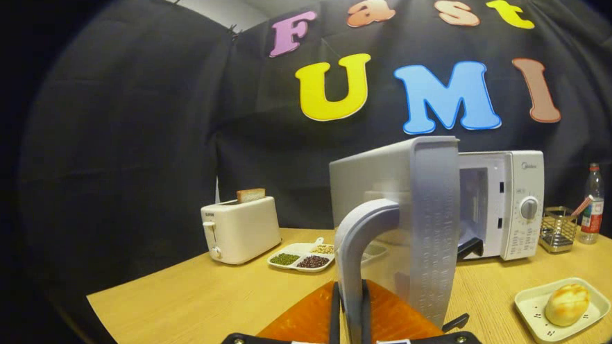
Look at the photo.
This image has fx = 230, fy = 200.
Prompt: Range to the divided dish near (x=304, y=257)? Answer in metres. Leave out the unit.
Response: 0.501

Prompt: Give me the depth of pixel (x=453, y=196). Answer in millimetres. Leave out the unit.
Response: 95

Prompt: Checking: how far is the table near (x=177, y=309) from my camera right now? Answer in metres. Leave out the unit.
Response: 0.299

